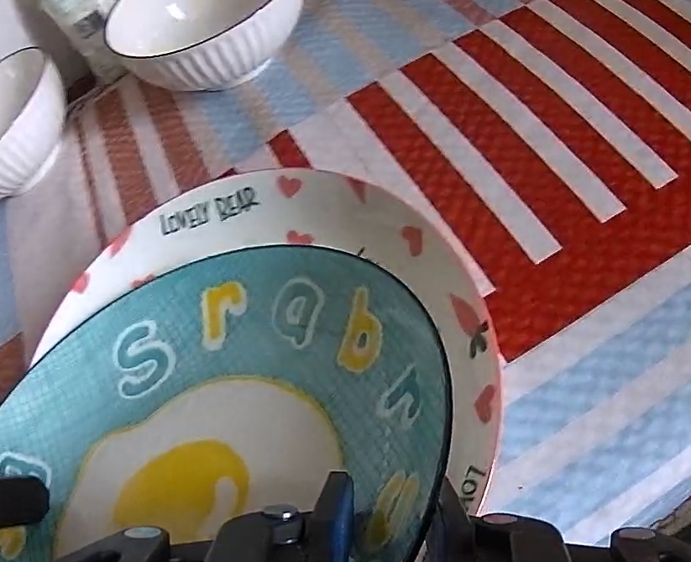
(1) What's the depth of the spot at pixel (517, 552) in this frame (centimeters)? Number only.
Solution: 8.2
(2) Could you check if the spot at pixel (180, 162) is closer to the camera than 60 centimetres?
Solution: yes
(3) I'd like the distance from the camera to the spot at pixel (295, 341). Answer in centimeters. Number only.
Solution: 19.9
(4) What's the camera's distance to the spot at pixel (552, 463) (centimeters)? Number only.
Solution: 19.8
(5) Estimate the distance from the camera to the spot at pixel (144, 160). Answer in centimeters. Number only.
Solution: 35.0
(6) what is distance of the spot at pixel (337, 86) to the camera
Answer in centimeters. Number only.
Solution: 32.6
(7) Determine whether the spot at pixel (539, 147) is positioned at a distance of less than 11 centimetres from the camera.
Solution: no
